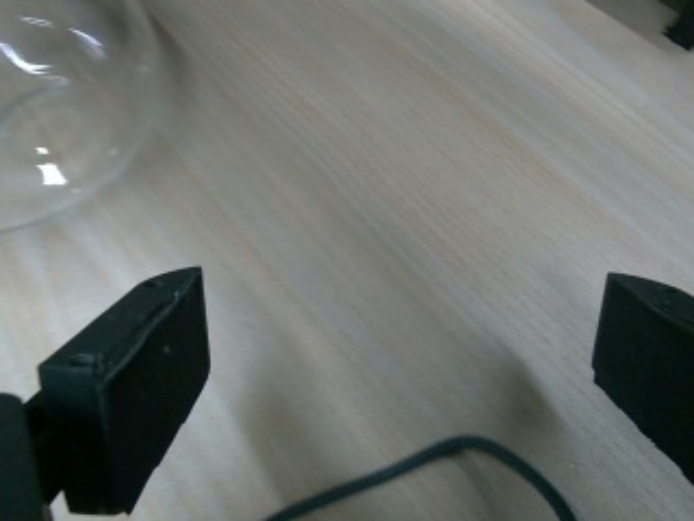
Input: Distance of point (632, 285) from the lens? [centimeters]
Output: 8.4 cm
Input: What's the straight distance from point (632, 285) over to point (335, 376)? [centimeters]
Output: 7.0 cm
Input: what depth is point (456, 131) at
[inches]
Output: 5.8 in
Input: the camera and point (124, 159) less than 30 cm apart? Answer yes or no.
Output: Yes
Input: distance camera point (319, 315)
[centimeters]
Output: 12.7 cm
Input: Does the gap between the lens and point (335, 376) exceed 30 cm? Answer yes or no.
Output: No
